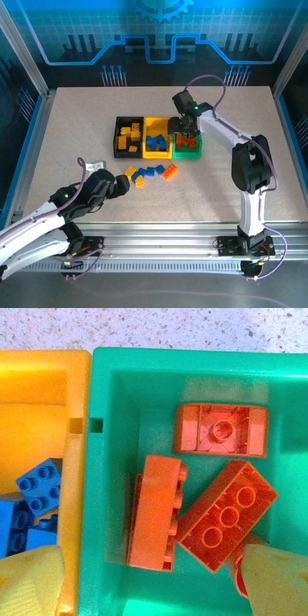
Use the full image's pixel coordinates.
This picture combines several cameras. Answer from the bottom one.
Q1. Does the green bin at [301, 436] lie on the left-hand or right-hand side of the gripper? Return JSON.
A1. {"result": "right"}

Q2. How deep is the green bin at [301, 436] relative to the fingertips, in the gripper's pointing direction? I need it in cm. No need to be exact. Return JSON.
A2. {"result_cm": 6}

